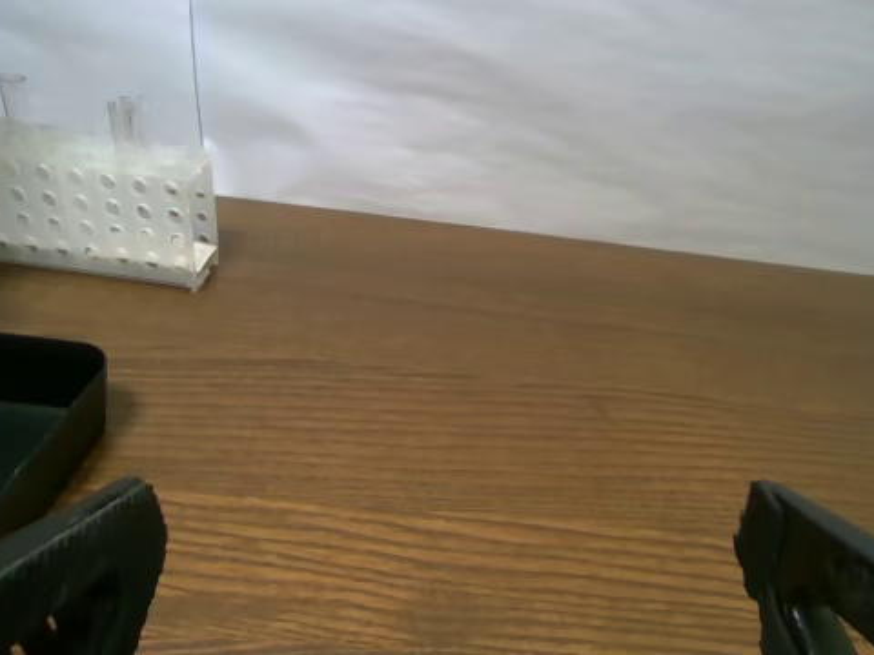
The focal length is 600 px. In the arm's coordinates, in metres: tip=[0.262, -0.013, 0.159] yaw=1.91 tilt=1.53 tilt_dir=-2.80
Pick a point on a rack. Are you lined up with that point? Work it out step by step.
Rack: at (71, 210)
Spot straight below the gripper: below the image
Gap right in the image: about -0.265 m
Gap up in the image: about 0.329 m
Image right, in the arm's axes = (cos(yaw), sin(yaw)) = (cos(1.91), sin(1.91)) = (-0.333, 0.943)
Image up, in the arm's axes = (-sin(yaw), cos(yaw)) = (-0.943, -0.333)
Move = gap right * image right + gap up * image up = -0.265 * (-0.333, 0.943) + 0.329 * (-0.943, -0.333) = (-0.222, -0.359) m
Goal = tip + move = (0.262, -0.013) + (-0.222, -0.359) = (0.040, -0.372) m
Distance to move = sqrt((-0.222)^2 + (-0.359)^2) = 0.422 m
Lined up (within 0.02 m)? 0.422 >= 0.02, so no
